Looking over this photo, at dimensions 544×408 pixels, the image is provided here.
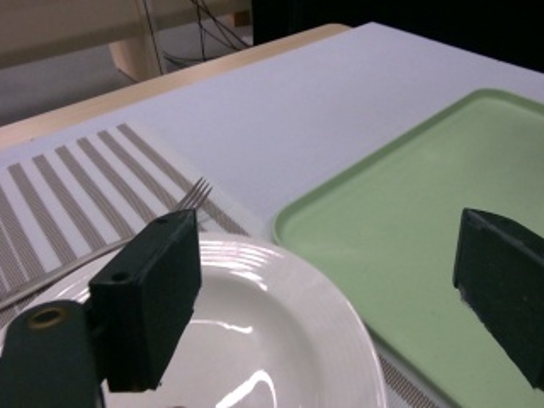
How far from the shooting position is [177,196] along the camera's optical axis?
35.2 cm

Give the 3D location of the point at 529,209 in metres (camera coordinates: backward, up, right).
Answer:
(-0.310, -0.005, 0.229)

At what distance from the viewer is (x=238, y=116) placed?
45.3 cm

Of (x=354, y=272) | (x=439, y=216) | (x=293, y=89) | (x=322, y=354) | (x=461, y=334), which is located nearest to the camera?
(x=322, y=354)

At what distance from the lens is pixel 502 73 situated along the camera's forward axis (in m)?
0.522

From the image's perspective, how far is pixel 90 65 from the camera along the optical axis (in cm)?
235.2

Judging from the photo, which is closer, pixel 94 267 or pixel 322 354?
pixel 322 354

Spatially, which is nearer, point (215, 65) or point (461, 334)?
point (461, 334)

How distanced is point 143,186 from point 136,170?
2.7 centimetres

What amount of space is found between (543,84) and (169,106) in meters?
0.517

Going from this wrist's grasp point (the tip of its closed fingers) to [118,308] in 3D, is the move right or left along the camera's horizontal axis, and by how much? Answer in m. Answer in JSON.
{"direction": "left", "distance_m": 0.045}

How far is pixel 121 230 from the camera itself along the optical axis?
1.059ft

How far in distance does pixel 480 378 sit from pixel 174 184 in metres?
0.294

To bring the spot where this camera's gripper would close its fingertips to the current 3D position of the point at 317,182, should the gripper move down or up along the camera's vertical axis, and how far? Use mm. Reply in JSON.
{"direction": "up", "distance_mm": 28}

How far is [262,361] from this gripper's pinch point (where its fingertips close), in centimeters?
14.0

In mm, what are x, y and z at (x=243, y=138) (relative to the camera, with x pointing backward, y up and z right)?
(-417, 73, -31)

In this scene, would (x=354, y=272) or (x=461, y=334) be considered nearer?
(x=461, y=334)

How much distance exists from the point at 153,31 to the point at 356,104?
1.547 metres

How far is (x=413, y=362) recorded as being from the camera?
0.215 metres

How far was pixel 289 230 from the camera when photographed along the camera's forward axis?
0.999ft

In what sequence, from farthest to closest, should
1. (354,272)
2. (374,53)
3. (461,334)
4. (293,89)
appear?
(374,53), (293,89), (354,272), (461,334)

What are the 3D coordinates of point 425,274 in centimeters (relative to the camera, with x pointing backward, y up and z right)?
(-26.5, -5.2, 11.4)

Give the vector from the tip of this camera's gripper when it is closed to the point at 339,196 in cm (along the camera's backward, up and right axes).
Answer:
(-22.3, 1.5, 4.4)

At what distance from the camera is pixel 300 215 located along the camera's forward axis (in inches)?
12.53

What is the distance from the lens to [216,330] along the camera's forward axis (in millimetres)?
238

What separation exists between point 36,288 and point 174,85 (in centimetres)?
36.7

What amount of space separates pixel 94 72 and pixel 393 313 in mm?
2475
